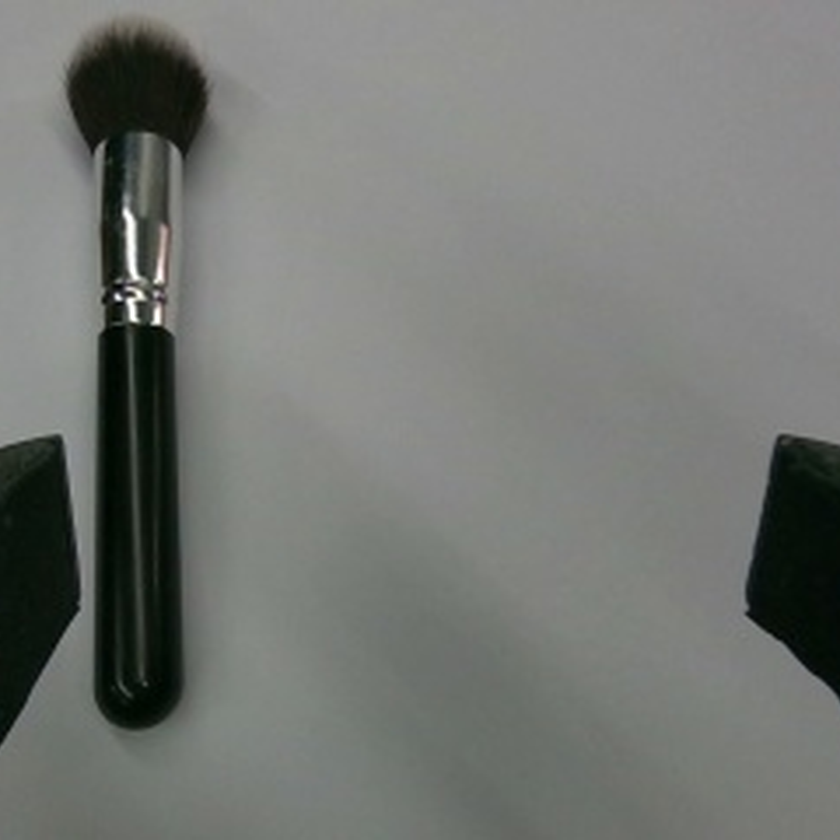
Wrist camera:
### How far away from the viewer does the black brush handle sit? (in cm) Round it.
15 cm

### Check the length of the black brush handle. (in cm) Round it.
8 cm

